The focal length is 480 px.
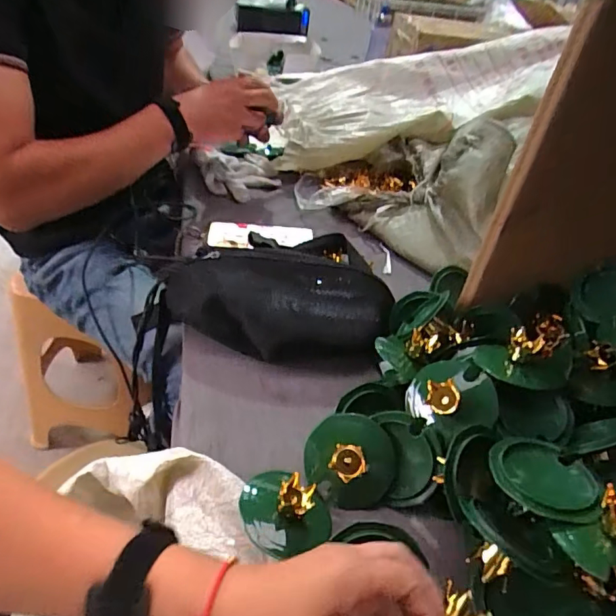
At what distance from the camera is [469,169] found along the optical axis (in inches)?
26.81

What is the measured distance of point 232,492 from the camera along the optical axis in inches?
15.49

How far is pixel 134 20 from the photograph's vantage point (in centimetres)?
70.5

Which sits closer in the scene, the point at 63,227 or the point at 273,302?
the point at 273,302

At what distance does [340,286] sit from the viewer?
22.79 inches

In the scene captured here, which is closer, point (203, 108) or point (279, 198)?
point (203, 108)

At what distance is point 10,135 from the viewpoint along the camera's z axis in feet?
1.84

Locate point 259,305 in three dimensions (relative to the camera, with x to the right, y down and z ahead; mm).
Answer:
(-54, -3, 534)

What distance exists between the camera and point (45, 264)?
807 mm

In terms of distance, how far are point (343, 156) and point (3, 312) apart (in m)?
1.42

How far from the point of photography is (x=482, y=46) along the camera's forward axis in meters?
1.23

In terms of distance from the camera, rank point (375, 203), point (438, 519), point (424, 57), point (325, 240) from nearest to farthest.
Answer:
point (438, 519) → point (325, 240) → point (375, 203) → point (424, 57)

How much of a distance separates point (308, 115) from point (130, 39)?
0.55 m

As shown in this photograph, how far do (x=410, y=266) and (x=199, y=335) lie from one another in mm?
357

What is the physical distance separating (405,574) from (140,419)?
0.59 m

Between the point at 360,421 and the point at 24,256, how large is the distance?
709 millimetres

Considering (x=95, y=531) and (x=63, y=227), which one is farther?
(x=63, y=227)

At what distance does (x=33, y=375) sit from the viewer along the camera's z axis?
102.5 cm

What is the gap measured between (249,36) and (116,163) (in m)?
1.31

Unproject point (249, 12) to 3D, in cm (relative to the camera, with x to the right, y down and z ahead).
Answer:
(-24.5, -123.9, 200.5)

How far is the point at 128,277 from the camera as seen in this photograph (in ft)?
2.49

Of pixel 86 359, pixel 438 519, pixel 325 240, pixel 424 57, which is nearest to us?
pixel 438 519

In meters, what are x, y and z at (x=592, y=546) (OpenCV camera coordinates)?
(0.181, 0.152, 0.320)
